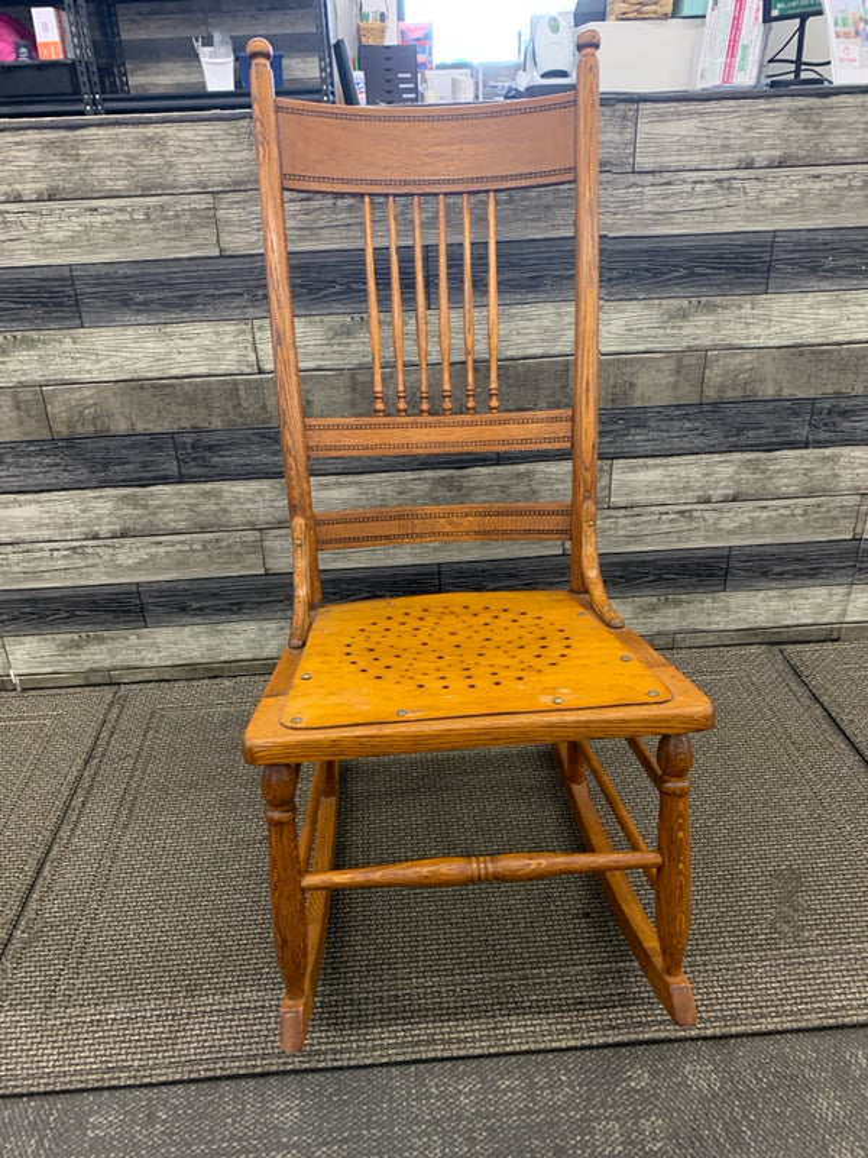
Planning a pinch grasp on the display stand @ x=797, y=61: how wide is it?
10.2 centimeters
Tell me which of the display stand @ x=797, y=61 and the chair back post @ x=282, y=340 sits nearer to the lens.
the chair back post
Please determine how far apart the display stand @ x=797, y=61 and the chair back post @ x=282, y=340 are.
89.9 centimeters
